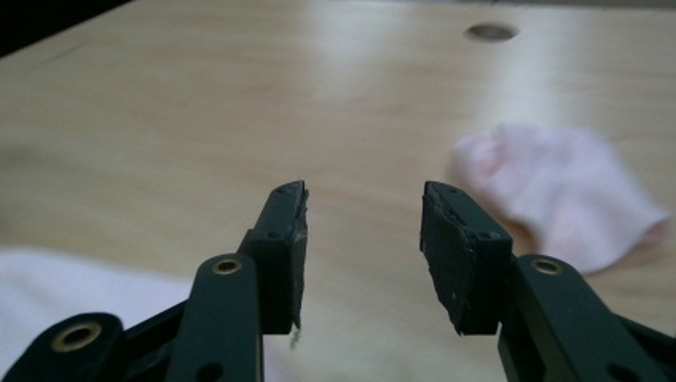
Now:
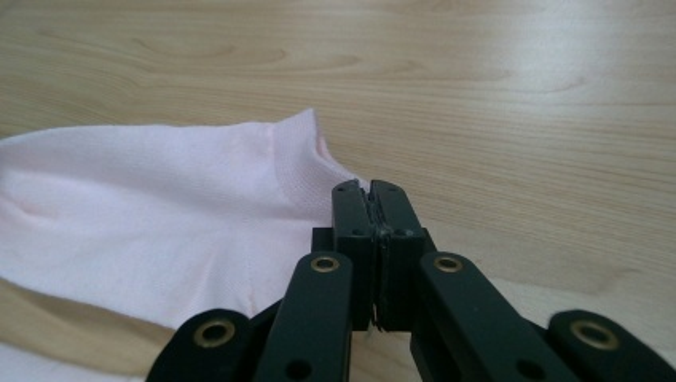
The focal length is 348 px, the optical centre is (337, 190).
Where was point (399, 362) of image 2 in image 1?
[409, 262]
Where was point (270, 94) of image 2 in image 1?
[312, 107]
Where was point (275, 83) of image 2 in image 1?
[316, 100]
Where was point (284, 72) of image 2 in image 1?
[323, 94]
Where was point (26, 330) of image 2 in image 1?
[122, 240]
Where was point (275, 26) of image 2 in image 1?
[315, 66]
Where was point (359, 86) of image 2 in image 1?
[379, 107]
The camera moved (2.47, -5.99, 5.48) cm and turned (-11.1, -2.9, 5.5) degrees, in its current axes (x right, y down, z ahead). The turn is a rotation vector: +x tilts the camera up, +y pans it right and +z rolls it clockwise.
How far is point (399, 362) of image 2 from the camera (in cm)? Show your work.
Match in image 1: (409, 262)
Lens distortion: small
With the camera's turn undone = (409, 262) rotated by (11.1, 2.9, -5.5) degrees = (429, 186)
Shift in y = 186 - 362 = -176 px
Pixels from centre = 186 - 190 = -4 px
Depth = (focal length × move down - pixels from centre × move ahead) / shift = (348 × (-5.99) - (-4) × 5.48) / (-176) = (-2084.52 - (-21.92)) / (-176) = -2062.6 / (-176) = 11.7 cm
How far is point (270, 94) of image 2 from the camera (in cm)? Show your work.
Match in image 1: (312, 107)
Lens distortion: small
With the camera's turn undone = (312, 107) rotated by (11.1, 2.9, -5.5) degrees = (317, 34)
Shift in y = 34 - 94 = -60 px
Pixels from centre = 34 - 190 = -156 px
Depth = (focal length × move down - pixels from centre × move ahead) / shift = (348 × (-5.99) - (-156) × 5.48) / (-60) = (-2084.52 - (-854.88)) / (-60) = -1229.64 / (-60) = 20.5 cm
